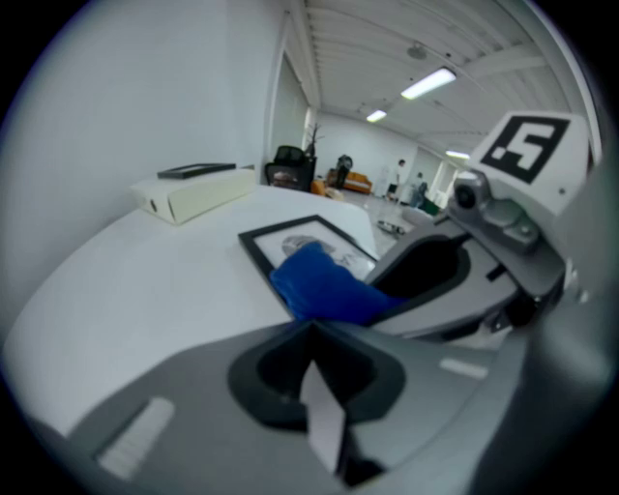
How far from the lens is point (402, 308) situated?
79mm

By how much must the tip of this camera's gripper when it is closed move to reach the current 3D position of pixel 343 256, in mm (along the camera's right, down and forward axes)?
(39, -42, 86)

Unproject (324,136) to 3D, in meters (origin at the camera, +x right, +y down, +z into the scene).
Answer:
(0.442, -3.359, 3.756)

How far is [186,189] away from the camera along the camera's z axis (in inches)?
7.74

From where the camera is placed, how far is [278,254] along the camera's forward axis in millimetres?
179

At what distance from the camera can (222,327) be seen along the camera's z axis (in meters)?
0.104

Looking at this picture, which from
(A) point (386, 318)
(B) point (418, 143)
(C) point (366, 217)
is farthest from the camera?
(B) point (418, 143)

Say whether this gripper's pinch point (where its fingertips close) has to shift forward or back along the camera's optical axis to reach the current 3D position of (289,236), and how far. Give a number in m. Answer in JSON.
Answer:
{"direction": "forward", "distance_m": 0.105}

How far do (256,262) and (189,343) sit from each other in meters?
0.101

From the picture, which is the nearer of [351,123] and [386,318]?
[386,318]

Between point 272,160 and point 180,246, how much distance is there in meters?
1.482

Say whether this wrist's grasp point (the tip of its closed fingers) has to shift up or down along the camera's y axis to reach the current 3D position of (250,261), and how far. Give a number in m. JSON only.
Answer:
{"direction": "up", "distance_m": 0.037}

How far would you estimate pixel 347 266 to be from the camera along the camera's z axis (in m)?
0.182

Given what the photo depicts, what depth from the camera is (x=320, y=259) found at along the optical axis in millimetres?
103

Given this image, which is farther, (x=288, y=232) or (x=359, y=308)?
(x=288, y=232)

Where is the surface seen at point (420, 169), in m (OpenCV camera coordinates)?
(3.586, -2.556, 3.736)

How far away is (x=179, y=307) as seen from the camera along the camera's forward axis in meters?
0.106

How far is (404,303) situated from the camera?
0.266 ft

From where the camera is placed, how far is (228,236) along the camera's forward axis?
0.668 ft

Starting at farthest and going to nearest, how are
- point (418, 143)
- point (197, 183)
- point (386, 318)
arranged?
point (418, 143)
point (197, 183)
point (386, 318)

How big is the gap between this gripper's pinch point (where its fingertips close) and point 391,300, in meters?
0.056

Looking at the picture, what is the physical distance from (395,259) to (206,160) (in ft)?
2.814

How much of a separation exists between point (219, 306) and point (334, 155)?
4.935m

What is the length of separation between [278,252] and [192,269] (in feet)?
0.348

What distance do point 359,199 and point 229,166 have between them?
13.379 feet

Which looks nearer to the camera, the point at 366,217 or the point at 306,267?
the point at 306,267

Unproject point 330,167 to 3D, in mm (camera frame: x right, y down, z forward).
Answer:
(642, -2525, 4208)
